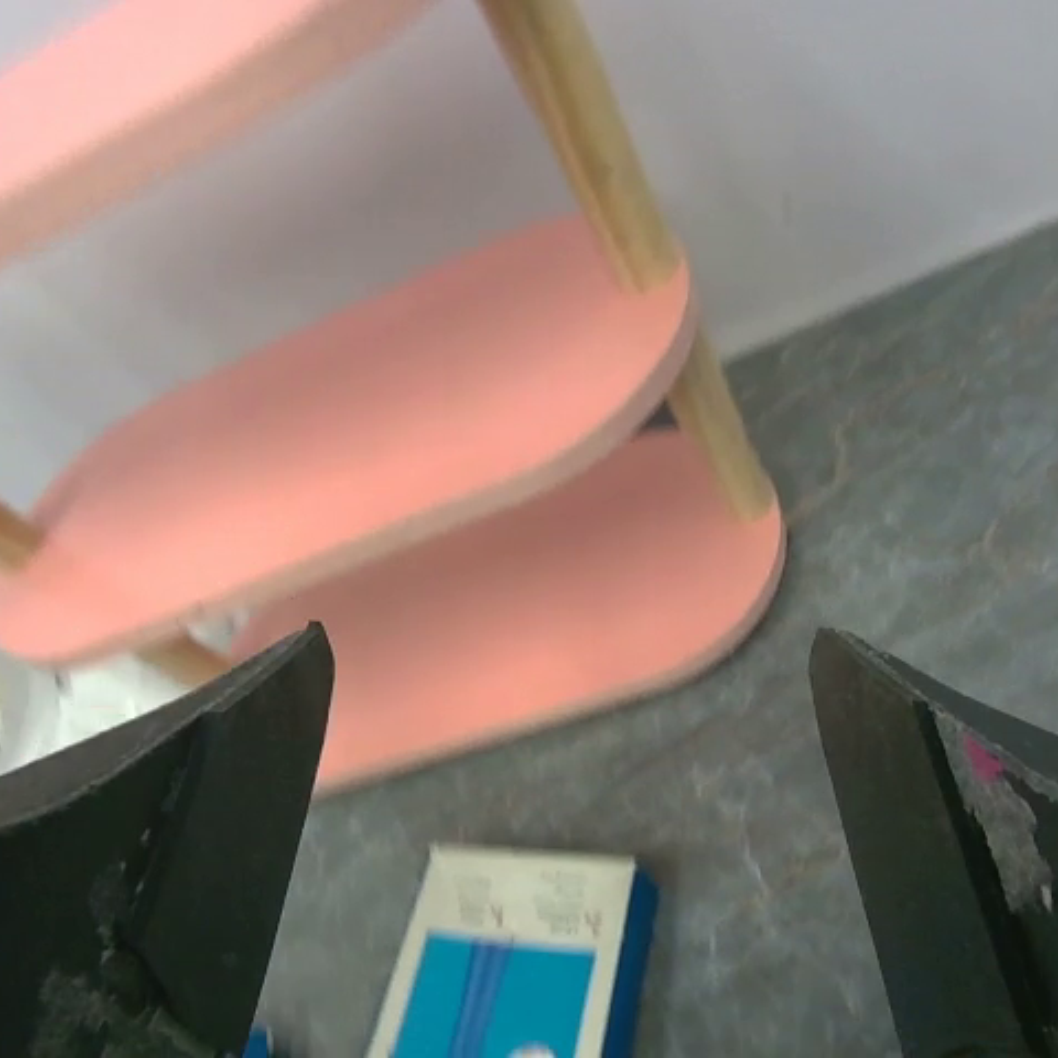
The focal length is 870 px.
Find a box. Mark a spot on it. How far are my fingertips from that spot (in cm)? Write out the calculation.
Where the fingertips would meet: pixel (568, 652), depth ≈ 14.9 cm
Box: pixel (523, 957), depth ≈ 38.3 cm
Ahead = object depth − fingertip depth = 38.3 − 14.9 = 23.4 cm
Right of the fingertips ≈ -2.3 cm
Down from the fingertips ≈ 16.9 cm
Straight-line distance = √(ahead² + right² + down²) = √(23.4² + (-2.3)² + 16.9²) = 29.0 cm
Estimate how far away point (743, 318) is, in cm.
59.9
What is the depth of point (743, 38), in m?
0.468
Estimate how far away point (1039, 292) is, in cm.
53.3
